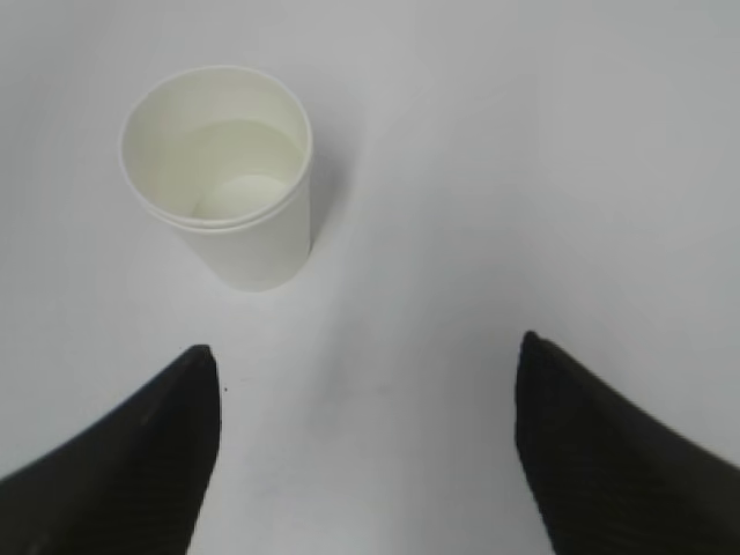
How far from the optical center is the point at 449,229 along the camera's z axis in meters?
0.30

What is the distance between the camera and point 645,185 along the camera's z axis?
0.31m

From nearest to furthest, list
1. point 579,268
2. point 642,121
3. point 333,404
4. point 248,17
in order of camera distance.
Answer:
point 333,404, point 579,268, point 642,121, point 248,17

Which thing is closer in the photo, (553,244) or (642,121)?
(553,244)

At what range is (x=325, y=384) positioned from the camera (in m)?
0.27

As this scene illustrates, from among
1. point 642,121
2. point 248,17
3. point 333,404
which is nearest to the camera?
point 333,404

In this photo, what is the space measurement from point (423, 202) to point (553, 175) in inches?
2.94

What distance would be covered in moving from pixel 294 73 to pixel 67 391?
0.22m

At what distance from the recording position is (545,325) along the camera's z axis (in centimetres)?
28.0

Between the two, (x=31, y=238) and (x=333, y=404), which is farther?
(x=31, y=238)

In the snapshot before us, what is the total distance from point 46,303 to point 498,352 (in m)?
0.23

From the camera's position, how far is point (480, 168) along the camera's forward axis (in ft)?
1.05

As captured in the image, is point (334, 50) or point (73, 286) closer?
point (73, 286)

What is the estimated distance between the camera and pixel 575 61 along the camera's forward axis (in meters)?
0.35

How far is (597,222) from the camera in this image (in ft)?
1.00

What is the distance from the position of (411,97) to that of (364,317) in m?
0.14

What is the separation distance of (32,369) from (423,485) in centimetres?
19.1

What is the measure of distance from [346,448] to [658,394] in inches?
5.74

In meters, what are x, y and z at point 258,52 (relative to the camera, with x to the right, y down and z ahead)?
(-0.072, -0.129, 0.360)

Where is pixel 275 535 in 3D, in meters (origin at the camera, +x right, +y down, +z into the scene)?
(-0.041, 0.118, 0.241)

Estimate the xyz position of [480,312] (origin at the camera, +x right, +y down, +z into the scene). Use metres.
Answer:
(0.054, 0.028, 0.283)

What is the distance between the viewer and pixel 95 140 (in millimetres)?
331

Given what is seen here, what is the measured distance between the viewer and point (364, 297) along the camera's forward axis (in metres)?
0.29
